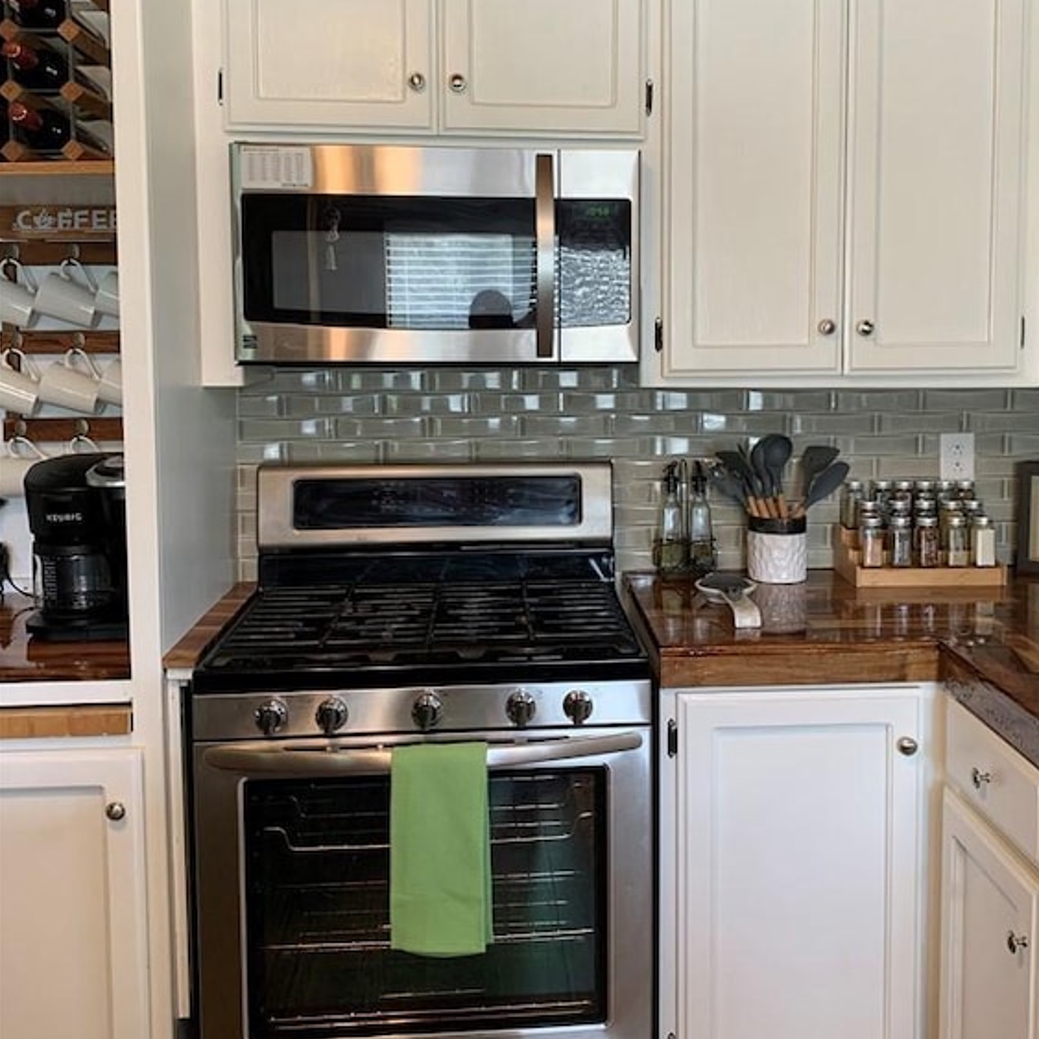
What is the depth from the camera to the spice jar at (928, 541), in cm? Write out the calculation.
Opposite edges: (927, 515), (926, 568)
Real size across the view ≈ 11.4 cm
Apparent size = sqrt((927 - 926)^2 + (568 - 515)^2) = 53 px
Focal length ≈ 1080 px
Depth = focal length * real size / apparent size = 1080 * 11.4 / 53 = 232.3 cm
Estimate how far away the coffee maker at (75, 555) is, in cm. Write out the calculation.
Opposite edges: (70, 453), (76, 635)
Real size across the view ≈ 32.6 cm
Apparent size = sqrt((76 - 70)^2 + (635 - 453)^2) = 182 px
Depth = focal length * real size / apparent size = 1080 * 32.6 / 182 = 193.5 cm
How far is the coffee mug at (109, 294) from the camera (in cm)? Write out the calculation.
Opposite edges: (109, 268), (109, 318)
Real size across the view ≈ 10.3 cm
Apparent size = 318 - 268 = 50 px
Depth = focal length * real size / apparent size = 1080 * 10.3 / 50 = 222.5 cm
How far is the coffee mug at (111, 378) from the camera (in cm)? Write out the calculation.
Opposite edges: (115, 355), (118, 408)
Real size across the view ≈ 11.0 cm
Apparent size = sqrt((118 - 115)^2 + (408 - 355)^2) = 53 px
Depth = focal length * real size / apparent size = 1080 * 11.0 / 53 = 224.2 cm
